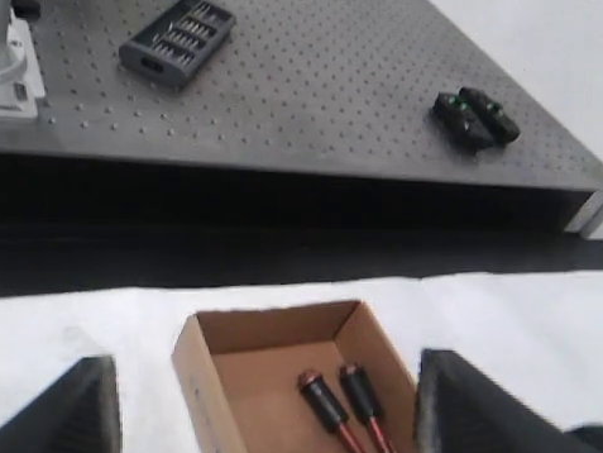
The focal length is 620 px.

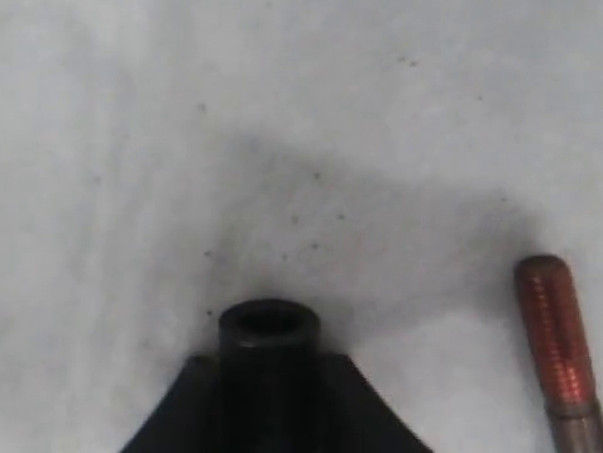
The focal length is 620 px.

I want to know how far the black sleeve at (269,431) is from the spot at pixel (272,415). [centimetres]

~0.3 cm.

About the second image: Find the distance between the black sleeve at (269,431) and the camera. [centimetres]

~10.4 cm.

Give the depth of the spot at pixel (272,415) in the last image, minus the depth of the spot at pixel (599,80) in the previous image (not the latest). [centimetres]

-78.9 cm.

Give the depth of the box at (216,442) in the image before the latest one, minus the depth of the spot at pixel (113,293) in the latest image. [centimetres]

26.4 cm.

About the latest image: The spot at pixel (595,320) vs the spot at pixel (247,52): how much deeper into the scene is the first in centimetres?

~2.4 cm.

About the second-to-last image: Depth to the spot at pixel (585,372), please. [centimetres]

~62.4 cm.

